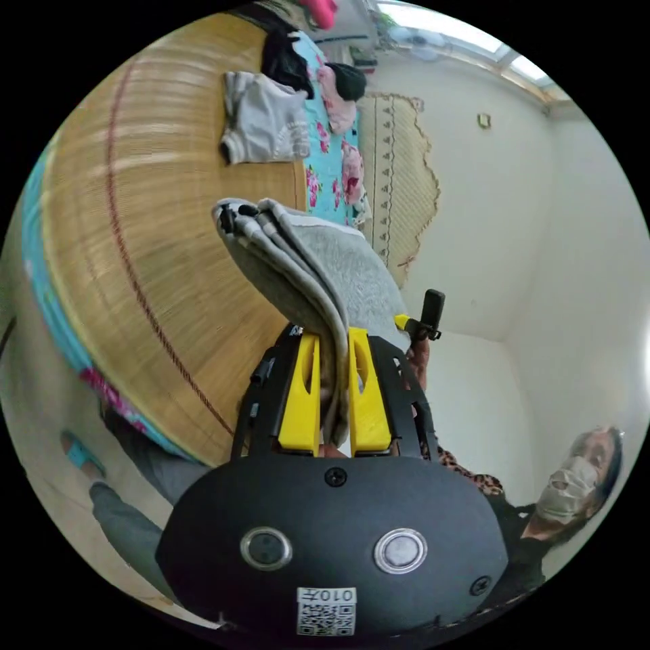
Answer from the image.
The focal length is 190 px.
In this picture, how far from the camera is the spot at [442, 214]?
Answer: 6.0 ft
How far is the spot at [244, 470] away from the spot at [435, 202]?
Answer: 8.8 ft
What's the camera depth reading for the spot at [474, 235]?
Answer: 6.0 ft
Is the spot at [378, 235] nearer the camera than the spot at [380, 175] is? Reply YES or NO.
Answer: NO
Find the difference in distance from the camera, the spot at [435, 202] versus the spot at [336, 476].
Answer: 5.6 ft
